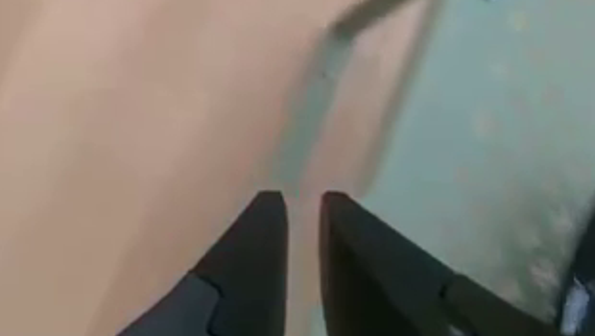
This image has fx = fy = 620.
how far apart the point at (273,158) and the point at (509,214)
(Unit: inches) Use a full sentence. The distance from the point at (273,158) to the point at (509,214) is 6.2 in.
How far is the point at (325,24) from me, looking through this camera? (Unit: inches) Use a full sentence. From the lens, the point at (325,24) is about 12.9 in away.
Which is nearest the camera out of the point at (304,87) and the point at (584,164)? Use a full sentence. From the camera's viewpoint, the closer of the point at (304,87) and the point at (584,164) is the point at (584,164).
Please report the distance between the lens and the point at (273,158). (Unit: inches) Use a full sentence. Along the camera's viewing axis, the point at (273,158) is 12.5 in out.
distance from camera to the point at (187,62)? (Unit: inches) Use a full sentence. The camera sees the point at (187,62) at a depth of 12.1 in.
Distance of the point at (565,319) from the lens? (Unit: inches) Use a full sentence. The z-distance from the camera to the point at (565,319) is 6.3 in.
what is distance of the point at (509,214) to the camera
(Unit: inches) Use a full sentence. The point at (509,214) sits 7.0 in from the camera.
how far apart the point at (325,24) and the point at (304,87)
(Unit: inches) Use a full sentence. The distance of the point at (325,24) from the point at (304,87) is about 1.4 in.
